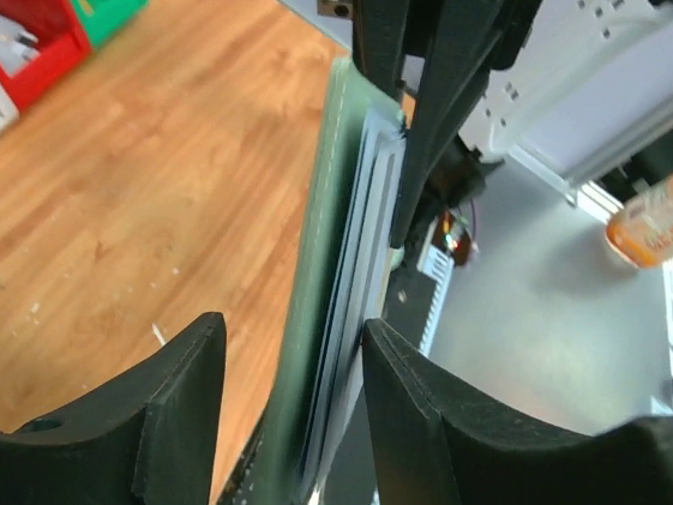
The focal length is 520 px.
Q1. How far away does point (271, 269) sit from the point where this was shot? No need to be exact. Don't use digits.
A1. Fifty-four centimetres.

Q2. Work out which of point (148, 406) and point (16, 270) is closer to the camera.
A2. Point (148, 406).

Q3. Depth reading at point (103, 282)? No need to be exact. Don't use digits.
A3. Forty-four centimetres.

Q4. Depth estimate for point (275, 230), please. No need to be exact. Don't use digits.
A4. Fifty-six centimetres.

Q5. What is the distance between the camera and point (55, 18)? No need to be exact. Don't use digits.
A5. Fifty centimetres.

Q6. What's the range from the camera to point (139, 122)? No need to be exact. Don't use digits.
A6. Fifty-four centimetres.

